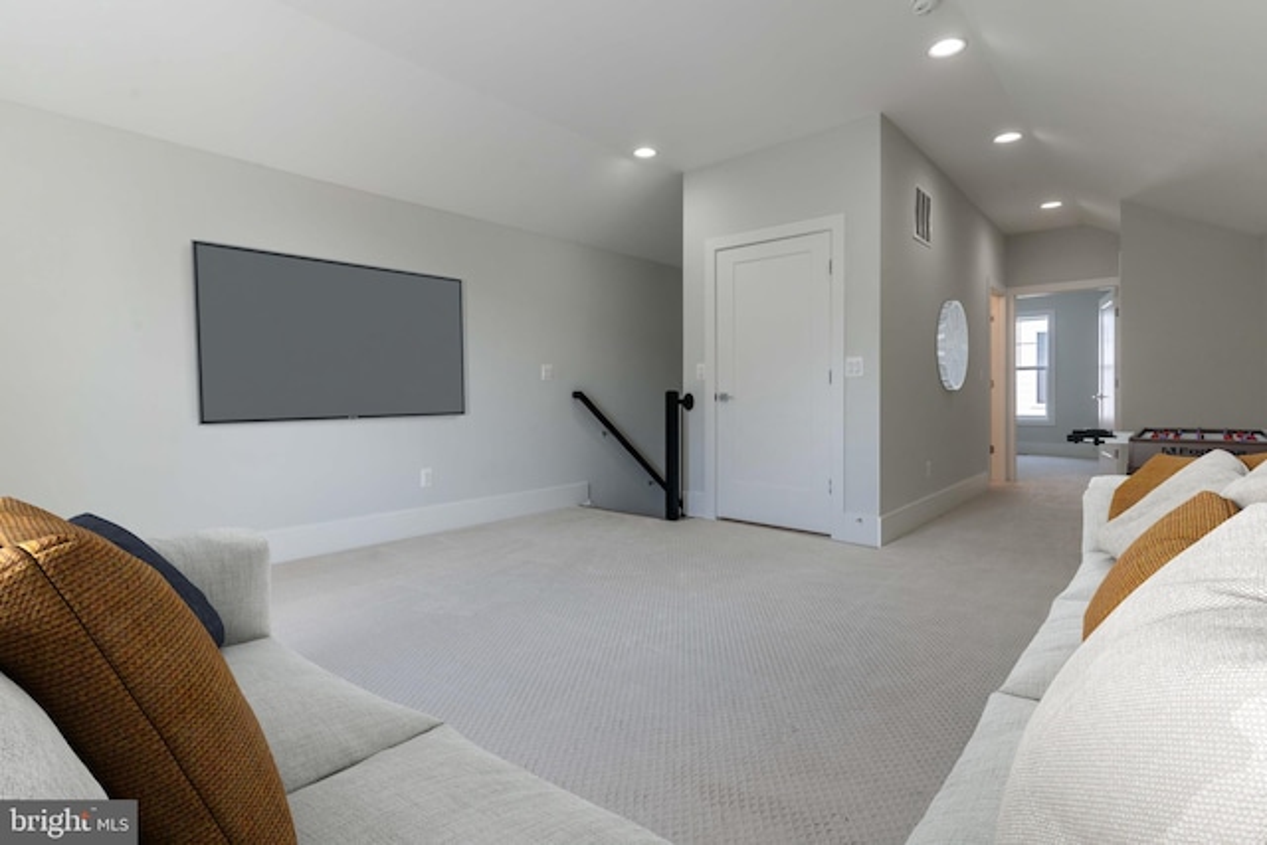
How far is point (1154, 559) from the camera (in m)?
1.122
